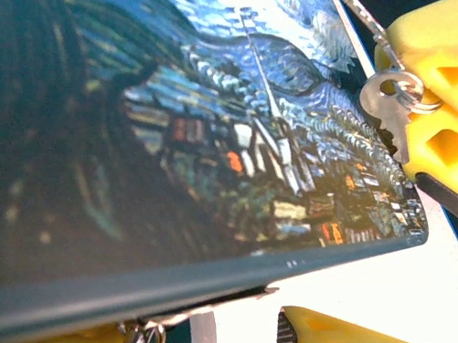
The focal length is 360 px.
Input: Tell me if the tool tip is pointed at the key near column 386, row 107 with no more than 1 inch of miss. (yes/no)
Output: no
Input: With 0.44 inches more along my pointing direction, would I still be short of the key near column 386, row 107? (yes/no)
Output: yes
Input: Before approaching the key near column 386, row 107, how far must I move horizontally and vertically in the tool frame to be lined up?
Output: right 1.7 inches; up 2.0 inches
